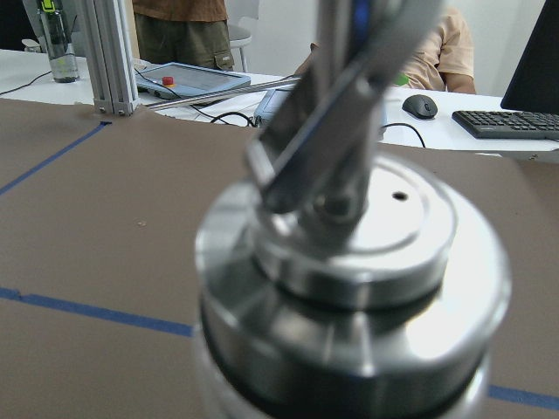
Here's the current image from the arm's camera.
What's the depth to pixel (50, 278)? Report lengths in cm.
34.0 cm.
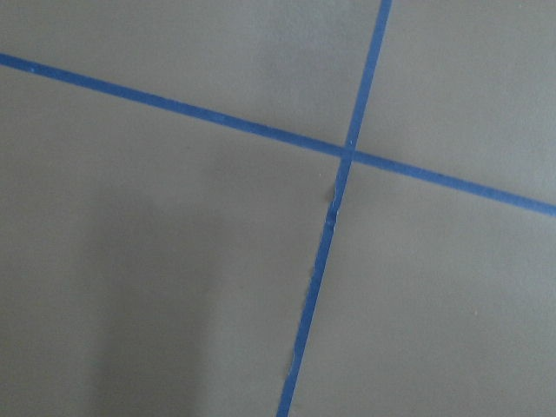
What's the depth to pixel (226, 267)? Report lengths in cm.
35.6 cm.
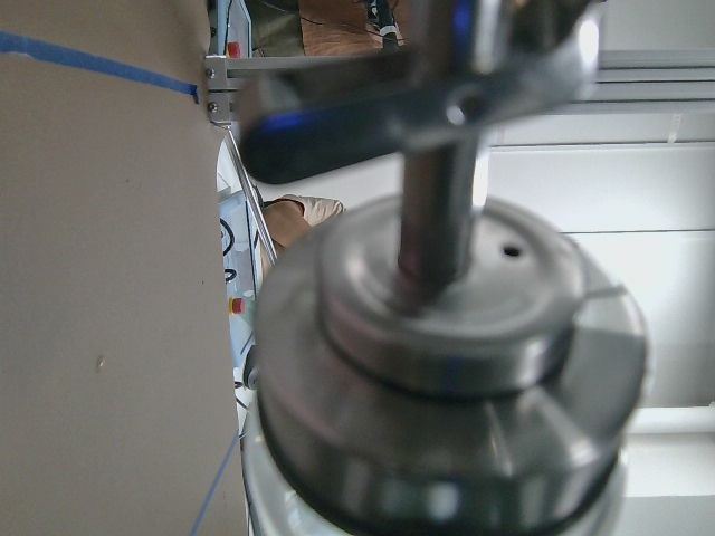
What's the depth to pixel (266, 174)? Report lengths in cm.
9.5 cm.
